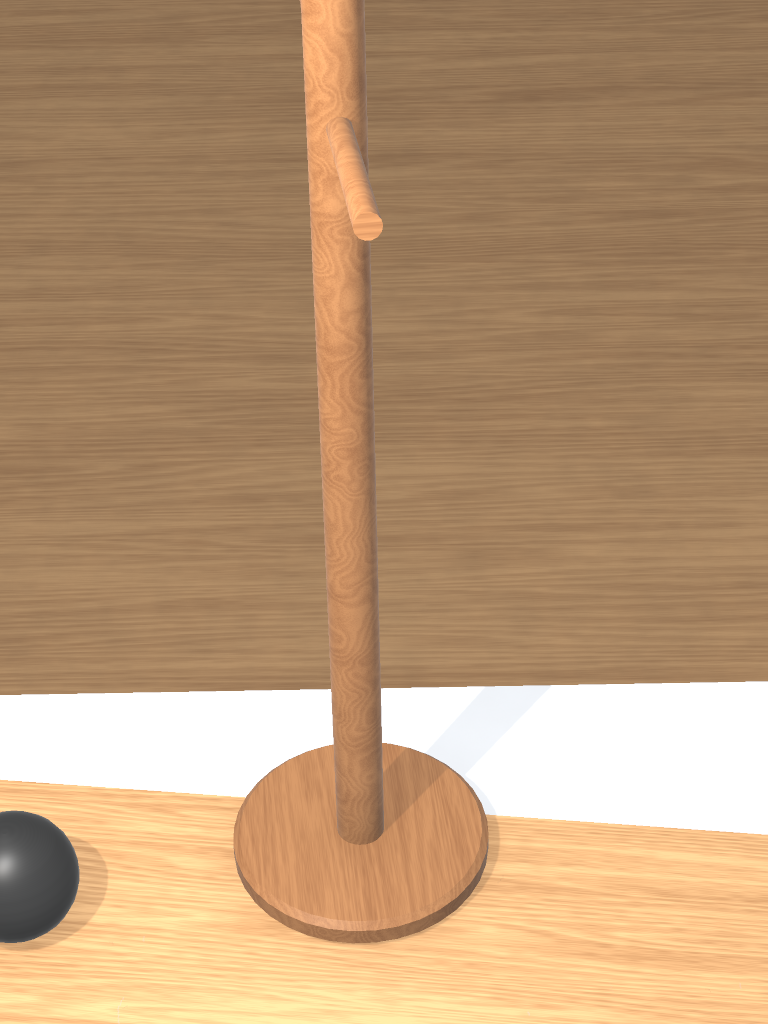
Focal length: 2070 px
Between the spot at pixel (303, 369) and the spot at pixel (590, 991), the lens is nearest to the spot at pixel (590, 991).
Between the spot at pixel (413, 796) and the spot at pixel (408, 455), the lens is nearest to the spot at pixel (413, 796).
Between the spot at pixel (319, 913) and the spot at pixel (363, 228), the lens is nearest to the spot at pixel (363, 228).
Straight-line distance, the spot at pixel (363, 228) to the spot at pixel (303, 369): 205.4 cm.
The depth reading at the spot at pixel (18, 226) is 297.3 cm.
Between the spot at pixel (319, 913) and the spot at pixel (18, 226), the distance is 221.2 cm.
